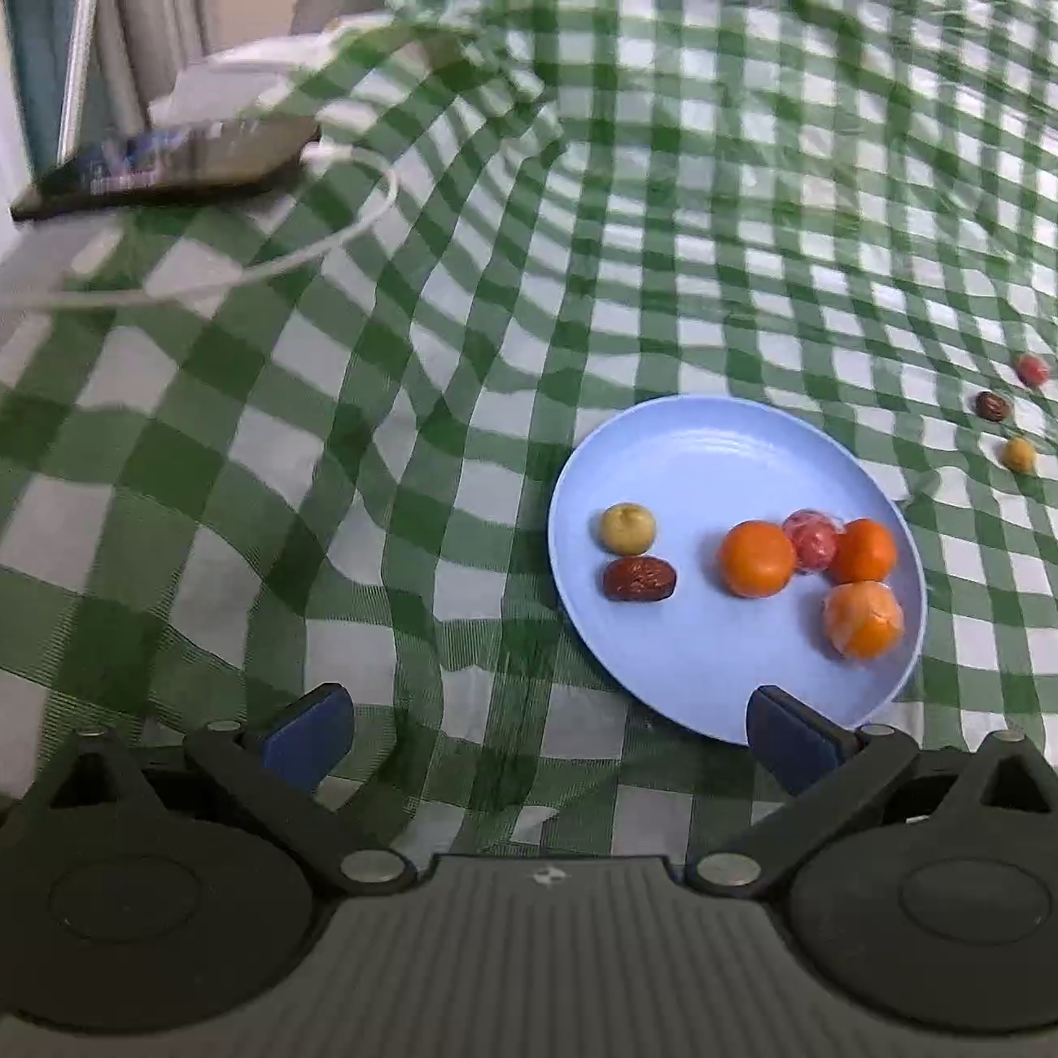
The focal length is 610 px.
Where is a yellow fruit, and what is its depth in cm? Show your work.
Location: (627, 527)
Opposite edges: (596, 529), (656, 529)
Size in the image = 656 − 596 = 60 px
True size ≈ 2.8 cm
Depth = focal length × true size / size in the image = 610 × 2.8 / 60 = 28.5 cm
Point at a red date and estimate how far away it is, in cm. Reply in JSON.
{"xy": [640, 578], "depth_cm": 27.1}
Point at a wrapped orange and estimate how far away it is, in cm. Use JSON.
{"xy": [863, 618], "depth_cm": 25.3}
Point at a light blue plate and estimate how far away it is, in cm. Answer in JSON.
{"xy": [703, 431], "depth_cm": 33.3}
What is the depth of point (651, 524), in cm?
28.6
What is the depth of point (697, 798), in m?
0.24
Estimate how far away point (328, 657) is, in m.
0.20
